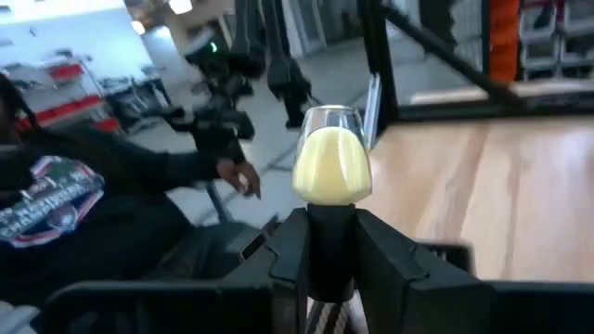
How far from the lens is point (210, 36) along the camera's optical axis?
20.10 inches

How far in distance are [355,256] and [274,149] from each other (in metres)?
3.064

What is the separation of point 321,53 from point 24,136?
5101 millimetres

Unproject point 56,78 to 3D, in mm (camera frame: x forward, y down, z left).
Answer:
(3663, -1109, 2997)

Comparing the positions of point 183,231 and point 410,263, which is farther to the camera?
point 183,231

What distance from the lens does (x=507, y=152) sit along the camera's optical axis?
0.434m

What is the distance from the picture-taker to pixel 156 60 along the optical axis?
13.734 ft

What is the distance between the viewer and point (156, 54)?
4169 millimetres

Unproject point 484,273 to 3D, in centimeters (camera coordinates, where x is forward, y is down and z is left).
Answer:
(27.5, 9.7, -17.1)

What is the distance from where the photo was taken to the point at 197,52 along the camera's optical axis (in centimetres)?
50.4

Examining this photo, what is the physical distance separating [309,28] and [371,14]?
15.787 ft

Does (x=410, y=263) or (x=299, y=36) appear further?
(x=299, y=36)

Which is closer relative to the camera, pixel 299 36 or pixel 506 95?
pixel 506 95

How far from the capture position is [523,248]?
286 mm

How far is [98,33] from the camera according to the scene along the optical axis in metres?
3.797

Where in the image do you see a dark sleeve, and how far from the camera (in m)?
(112, 176), 0.647 m

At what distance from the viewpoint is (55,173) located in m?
0.563

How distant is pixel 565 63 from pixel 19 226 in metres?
2.307
